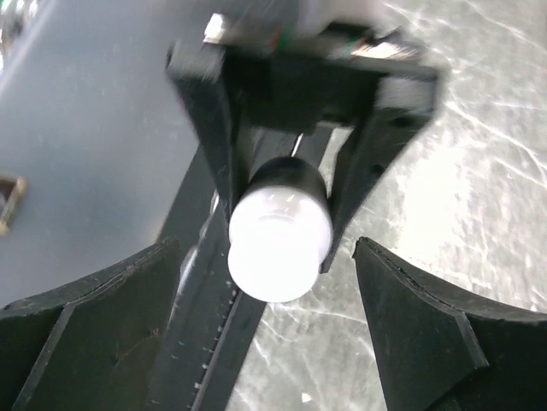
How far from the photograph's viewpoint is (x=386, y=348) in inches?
4.17

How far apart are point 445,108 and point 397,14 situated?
0.506 ft

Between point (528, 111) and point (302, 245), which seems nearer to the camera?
point (302, 245)

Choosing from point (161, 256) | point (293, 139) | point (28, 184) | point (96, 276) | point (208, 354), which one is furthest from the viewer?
point (28, 184)

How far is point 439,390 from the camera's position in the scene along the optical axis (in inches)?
2.86

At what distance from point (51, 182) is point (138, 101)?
0.162m

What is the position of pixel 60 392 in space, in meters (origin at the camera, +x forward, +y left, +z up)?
(0.071, 0.047, -0.040)

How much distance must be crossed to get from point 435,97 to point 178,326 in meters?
0.358

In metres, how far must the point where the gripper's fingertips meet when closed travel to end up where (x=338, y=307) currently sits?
0.240

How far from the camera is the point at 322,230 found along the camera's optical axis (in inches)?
6.09

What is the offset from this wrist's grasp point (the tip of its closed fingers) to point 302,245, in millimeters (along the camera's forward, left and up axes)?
(-13, -14, 2)

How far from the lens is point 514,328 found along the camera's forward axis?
48 millimetres

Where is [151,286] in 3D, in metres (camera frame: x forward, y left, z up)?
(0.115, 0.044, -0.028)

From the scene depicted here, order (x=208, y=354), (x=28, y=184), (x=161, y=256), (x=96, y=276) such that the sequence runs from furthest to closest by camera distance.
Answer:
(x=28, y=184) → (x=208, y=354) → (x=161, y=256) → (x=96, y=276)

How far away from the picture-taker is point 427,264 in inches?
14.11

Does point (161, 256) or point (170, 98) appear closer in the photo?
point (161, 256)

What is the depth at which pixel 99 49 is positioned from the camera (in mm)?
511

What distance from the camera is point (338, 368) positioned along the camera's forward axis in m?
0.343

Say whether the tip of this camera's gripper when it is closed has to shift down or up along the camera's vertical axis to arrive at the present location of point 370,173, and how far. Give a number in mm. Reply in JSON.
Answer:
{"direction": "up", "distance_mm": 32}

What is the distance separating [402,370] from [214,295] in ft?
1.034

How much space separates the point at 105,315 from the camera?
8.6cm

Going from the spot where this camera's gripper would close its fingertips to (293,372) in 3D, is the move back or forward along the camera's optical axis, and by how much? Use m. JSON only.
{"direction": "forward", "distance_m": 0.199}

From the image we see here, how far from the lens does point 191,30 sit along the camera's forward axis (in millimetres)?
493

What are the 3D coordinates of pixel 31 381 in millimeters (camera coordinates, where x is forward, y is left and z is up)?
(63, 47, -34)

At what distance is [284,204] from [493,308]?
93 mm

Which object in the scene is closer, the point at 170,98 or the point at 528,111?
the point at 528,111
